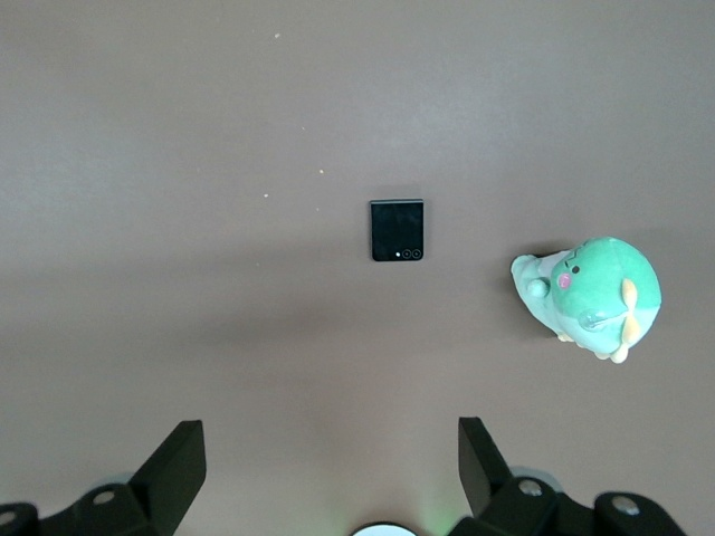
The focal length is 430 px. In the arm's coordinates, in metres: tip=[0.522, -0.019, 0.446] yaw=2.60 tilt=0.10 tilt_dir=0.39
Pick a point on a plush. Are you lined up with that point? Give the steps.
Plush: pixel (594, 293)
Spot straight below the gripper: (368, 249)
Gap right in the picture ≈ 0.235 m
Gap up in the picture ≈ -0.021 m
Picture right, in the arm's axes = (cos(yaw), sin(yaw)) = (cos(2.60), sin(2.60)) = (-0.857, 0.516)
Picture up, in the arm's axes = (-sin(yaw), cos(yaw)) = (-0.516, -0.857)
Move = gap right × picture right + gap up × picture up = 0.235 × (-0.857, 0.516) + (-0.021) × (-0.516, -0.857) = (-0.191, 0.139) m
Goal = tip + move = (0.522, -0.019) + (-0.191, 0.139) = (0.331, 0.120) m
Distance to move = √((-0.191)² + 0.139²) = 0.236 m
Lined up (within 0.02 m)? 0.236 ≥ 0.02, so no
